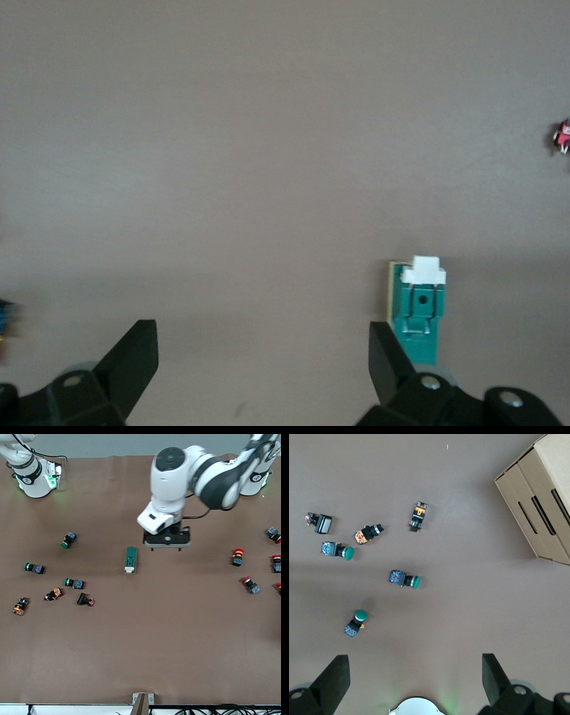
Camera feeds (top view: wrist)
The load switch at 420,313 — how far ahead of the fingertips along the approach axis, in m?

about 0.183 meters

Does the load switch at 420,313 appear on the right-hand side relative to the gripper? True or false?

true

